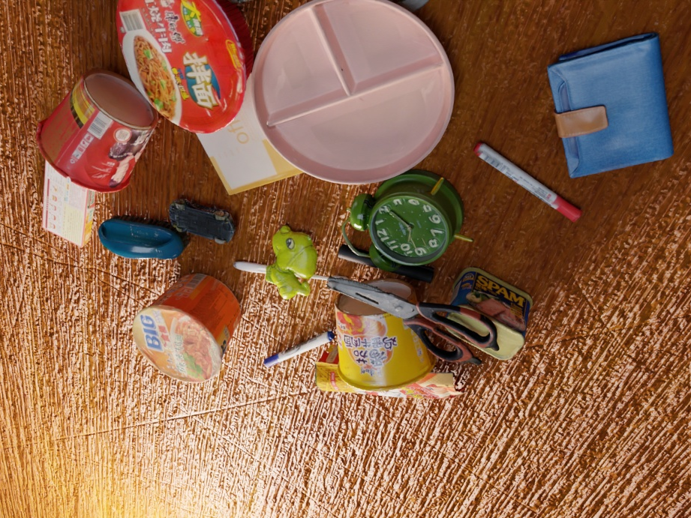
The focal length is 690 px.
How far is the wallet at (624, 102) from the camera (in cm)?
71.2
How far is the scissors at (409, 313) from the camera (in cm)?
85.6
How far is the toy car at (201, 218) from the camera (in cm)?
99.7
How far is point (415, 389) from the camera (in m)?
0.972
